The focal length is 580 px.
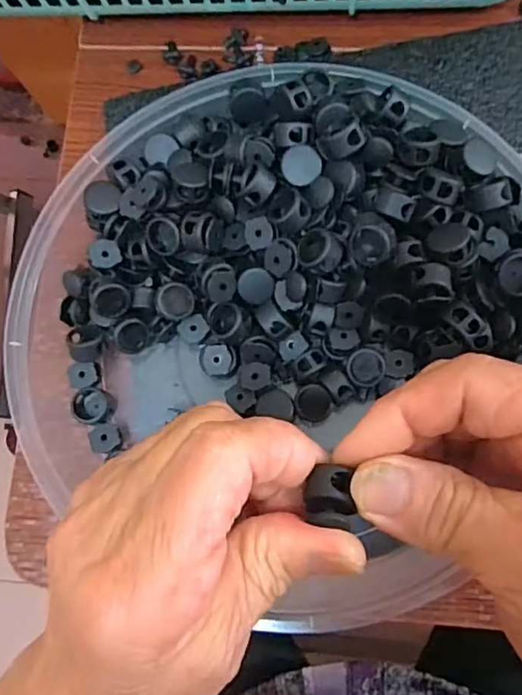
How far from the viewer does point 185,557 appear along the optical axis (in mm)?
135

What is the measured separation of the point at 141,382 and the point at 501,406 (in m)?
0.174

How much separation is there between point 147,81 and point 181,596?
0.281m

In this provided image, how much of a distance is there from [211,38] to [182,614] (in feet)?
0.988

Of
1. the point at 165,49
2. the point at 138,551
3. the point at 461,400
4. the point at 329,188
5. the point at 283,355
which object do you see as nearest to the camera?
the point at 138,551

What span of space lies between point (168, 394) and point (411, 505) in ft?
0.471

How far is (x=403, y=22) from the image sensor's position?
1.037 ft

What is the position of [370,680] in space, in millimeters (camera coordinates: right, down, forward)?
(70, 213, 361)

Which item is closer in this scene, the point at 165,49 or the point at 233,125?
the point at 233,125

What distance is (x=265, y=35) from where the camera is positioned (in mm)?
319

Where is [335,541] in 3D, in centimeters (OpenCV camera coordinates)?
(2.1, 5.4, 16.0)

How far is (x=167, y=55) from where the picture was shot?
32.5cm

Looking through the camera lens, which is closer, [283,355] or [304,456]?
[304,456]

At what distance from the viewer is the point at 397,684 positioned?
35.8cm

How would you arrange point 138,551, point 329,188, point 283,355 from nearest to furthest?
point 138,551, point 329,188, point 283,355

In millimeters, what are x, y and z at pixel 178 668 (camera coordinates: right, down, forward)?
(-20, 79, 142)

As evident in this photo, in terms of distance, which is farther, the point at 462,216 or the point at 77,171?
the point at 77,171

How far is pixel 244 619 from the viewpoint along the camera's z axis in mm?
155

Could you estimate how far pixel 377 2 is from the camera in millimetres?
301

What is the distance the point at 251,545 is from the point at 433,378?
7.0 cm

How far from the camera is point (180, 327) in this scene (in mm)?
268

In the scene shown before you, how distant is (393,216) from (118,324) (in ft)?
0.422

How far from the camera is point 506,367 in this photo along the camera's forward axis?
157 millimetres
